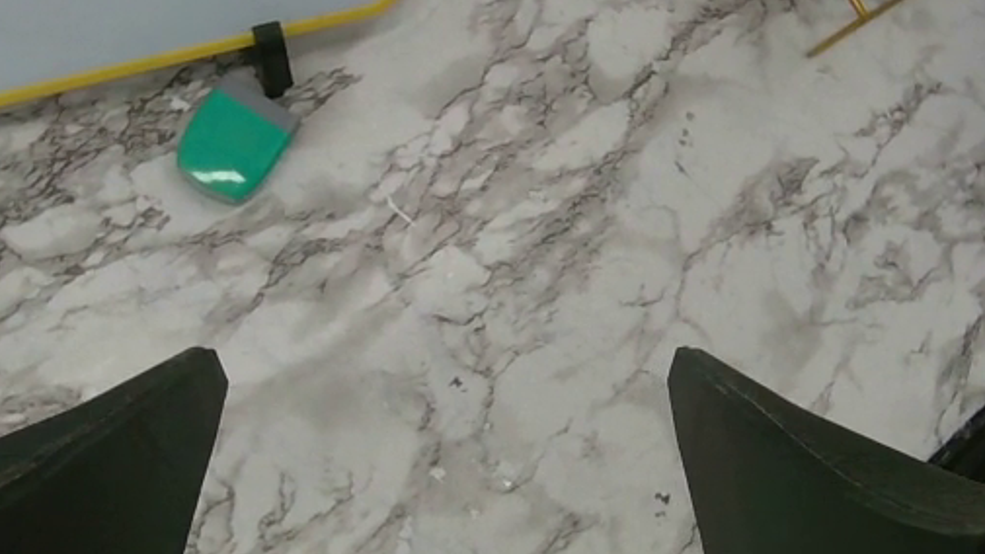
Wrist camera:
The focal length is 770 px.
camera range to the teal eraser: 0.359 meters
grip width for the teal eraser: 0.043 meters
